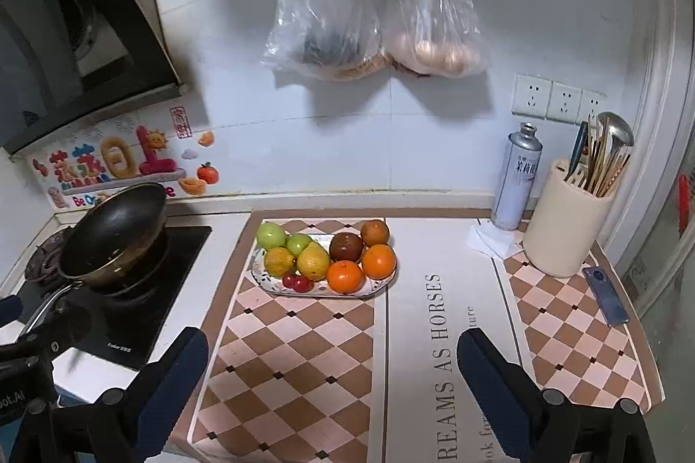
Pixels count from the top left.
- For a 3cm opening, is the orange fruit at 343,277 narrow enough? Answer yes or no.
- No
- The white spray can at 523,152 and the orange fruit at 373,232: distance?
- About 34.5cm
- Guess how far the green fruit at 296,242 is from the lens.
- About 59.6cm
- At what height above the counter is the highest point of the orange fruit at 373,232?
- About 7.8cm
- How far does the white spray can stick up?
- About 22.1cm
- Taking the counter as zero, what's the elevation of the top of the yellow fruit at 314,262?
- About 6.7cm
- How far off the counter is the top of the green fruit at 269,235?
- About 7.6cm
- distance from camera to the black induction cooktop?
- About 51.9cm
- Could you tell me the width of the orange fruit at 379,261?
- About 6.1cm
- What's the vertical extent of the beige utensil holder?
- About 18.9cm
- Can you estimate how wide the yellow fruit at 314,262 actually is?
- About 5.6cm
